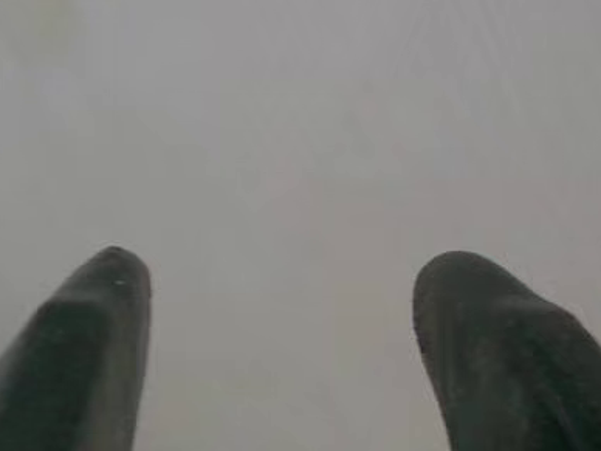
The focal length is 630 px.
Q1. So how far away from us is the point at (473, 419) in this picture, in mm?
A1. around 80 mm

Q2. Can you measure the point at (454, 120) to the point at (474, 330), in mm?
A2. around 85 mm

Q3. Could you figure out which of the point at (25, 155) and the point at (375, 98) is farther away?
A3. the point at (25, 155)

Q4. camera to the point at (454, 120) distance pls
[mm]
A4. around 157 mm

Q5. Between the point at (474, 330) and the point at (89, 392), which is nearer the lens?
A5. the point at (89, 392)

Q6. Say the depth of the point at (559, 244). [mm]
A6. around 167 mm

